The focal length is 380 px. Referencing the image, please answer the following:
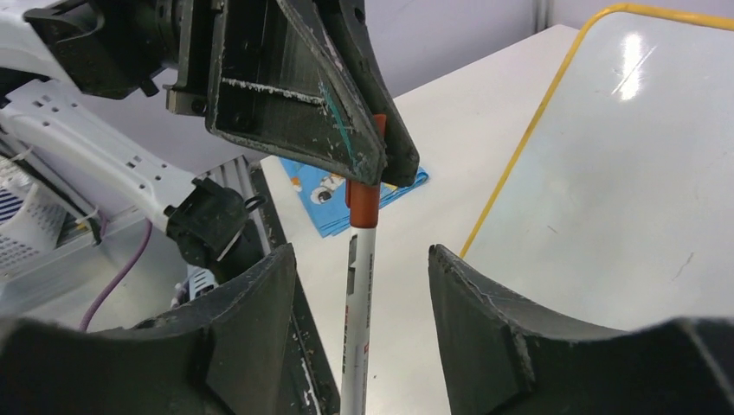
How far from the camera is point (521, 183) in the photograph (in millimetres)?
343

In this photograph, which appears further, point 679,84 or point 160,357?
point 679,84

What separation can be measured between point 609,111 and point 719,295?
0.14 m

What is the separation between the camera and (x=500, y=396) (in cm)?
7.0

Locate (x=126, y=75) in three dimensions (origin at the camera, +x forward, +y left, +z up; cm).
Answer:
(23.6, 15.2, 8.5)

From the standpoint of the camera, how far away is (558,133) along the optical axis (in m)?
0.31

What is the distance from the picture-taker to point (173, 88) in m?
0.16

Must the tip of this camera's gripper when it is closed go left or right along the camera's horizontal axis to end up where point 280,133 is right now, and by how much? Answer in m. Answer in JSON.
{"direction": "left", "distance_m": 0.033}

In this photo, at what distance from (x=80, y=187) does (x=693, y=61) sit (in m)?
0.83

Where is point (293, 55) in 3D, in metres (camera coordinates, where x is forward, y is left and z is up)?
(0.145, 0.028, 0.060)

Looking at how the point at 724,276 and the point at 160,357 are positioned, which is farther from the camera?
the point at 724,276

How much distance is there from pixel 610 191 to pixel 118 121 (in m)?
0.72

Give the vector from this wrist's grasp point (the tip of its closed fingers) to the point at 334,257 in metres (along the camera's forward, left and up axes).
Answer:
(0.361, 0.040, -0.049)

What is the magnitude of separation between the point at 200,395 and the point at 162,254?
62.8 centimetres

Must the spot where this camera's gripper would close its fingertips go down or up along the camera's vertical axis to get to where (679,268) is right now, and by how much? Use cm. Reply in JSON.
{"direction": "down", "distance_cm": 2.2}

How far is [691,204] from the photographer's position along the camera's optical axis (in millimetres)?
238

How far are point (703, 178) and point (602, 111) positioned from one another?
0.08m

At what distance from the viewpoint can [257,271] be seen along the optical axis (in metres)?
0.11

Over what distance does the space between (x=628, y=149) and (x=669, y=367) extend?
290mm

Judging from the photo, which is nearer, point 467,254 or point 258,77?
point 258,77

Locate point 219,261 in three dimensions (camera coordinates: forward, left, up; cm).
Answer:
(45.5, 17.8, -6.4)

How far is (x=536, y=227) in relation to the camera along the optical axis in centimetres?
33.0

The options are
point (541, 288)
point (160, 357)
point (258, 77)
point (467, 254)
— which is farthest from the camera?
point (467, 254)

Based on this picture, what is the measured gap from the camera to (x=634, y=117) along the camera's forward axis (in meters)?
0.27

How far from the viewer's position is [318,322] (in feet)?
1.46

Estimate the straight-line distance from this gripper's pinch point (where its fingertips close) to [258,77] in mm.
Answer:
85

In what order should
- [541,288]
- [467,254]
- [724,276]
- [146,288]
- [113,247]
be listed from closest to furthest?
[724,276]
[541,288]
[467,254]
[146,288]
[113,247]
